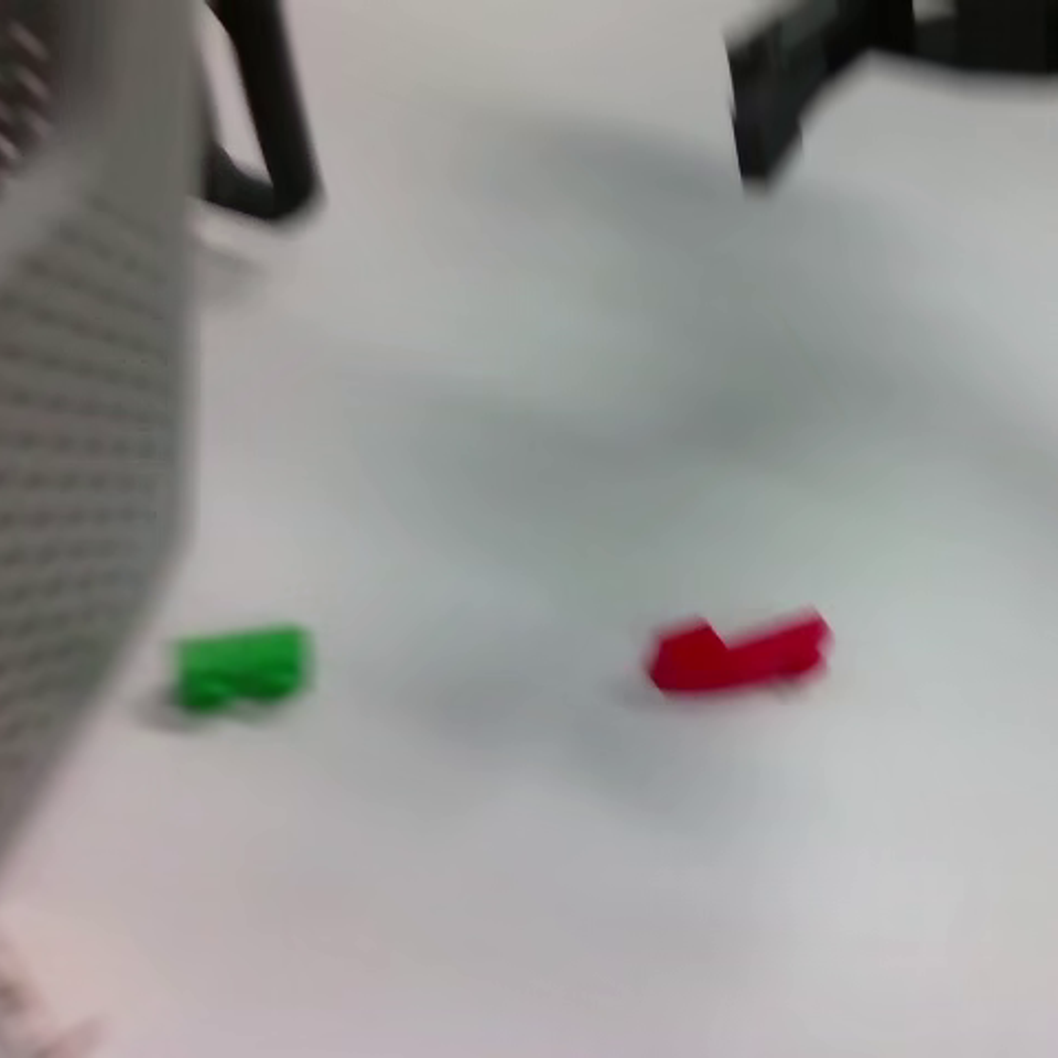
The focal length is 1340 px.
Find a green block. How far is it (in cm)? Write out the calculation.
Pixel: (243, 666)
Endpoints: (177, 679), (308, 662)
Apparent span = sqrt((308 - 177)**2 + (679 - 662)**2) = 132 px
True span ~ 3.0 cm
Depth = focal length * true span / apparent span = 1340 * 3.0 / 132 = 30.5 cm
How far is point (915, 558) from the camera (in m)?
0.397
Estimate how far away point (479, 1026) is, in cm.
28.5
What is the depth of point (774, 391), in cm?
43.7
